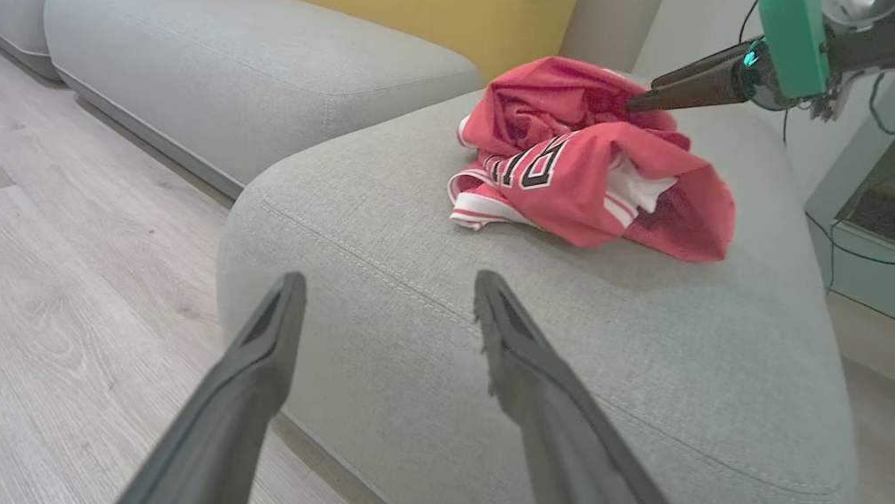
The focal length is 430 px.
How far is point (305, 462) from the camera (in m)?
0.532
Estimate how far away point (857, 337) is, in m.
0.901
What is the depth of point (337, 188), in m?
0.407
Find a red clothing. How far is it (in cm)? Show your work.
Pixel: (590, 201)
Edges: (457, 133), (720, 177)
Apparent size = √((720 − 457)² + (177 − 133)²) = 267 px
Real size ≈ 20.1 cm
Distance from the camera = focal length × real size / apparent size = 430 × 20.1 / 267 = 32.4 cm
